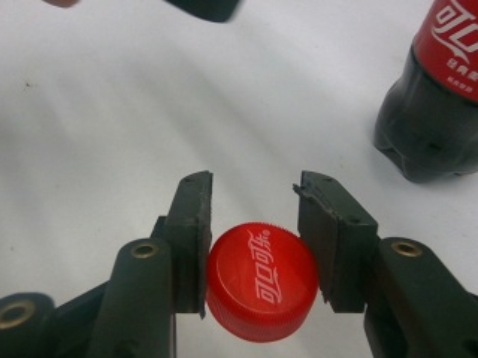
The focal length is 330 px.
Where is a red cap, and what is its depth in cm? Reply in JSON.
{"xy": [262, 281], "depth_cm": 7.8}
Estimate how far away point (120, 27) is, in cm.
27.1
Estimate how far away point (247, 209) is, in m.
0.180
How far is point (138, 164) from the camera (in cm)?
19.9
